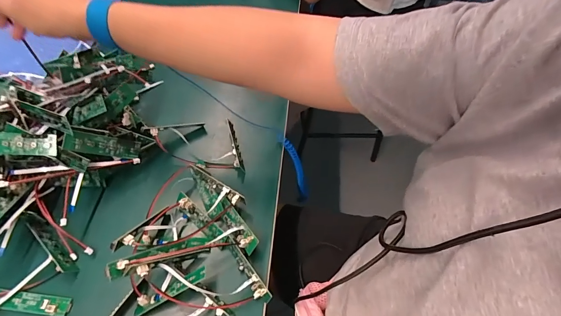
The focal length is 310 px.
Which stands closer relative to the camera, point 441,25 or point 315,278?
point 441,25

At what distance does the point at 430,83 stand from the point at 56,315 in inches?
16.04

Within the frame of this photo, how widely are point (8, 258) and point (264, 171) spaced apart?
0.310 metres

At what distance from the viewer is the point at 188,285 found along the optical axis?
1.018 feet

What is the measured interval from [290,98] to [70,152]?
24.6cm

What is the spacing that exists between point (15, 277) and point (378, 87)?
412 mm

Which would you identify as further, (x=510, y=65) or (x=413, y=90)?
(x=413, y=90)

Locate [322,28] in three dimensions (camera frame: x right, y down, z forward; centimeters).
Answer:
(3.7, -11.4, 27.7)

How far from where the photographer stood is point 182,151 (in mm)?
429

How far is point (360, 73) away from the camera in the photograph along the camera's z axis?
9.96 inches

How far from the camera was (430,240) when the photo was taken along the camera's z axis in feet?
0.847

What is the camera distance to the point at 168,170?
0.418m

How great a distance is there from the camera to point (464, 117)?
24.1 centimetres

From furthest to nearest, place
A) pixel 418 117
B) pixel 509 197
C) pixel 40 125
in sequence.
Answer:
pixel 40 125 > pixel 418 117 > pixel 509 197

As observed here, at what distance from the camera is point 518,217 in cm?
21.9

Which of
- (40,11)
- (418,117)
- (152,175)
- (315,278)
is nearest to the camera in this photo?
(418,117)

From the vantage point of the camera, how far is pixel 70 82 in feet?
1.288

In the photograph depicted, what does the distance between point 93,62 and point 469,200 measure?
504 millimetres

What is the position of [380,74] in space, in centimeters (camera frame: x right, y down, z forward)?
(7.8, -6.6, 24.7)

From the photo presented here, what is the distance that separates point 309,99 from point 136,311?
0.903ft

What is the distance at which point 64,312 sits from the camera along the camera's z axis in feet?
1.042

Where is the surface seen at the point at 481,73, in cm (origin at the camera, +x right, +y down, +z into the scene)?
(13.8, -5.8, 21.6)
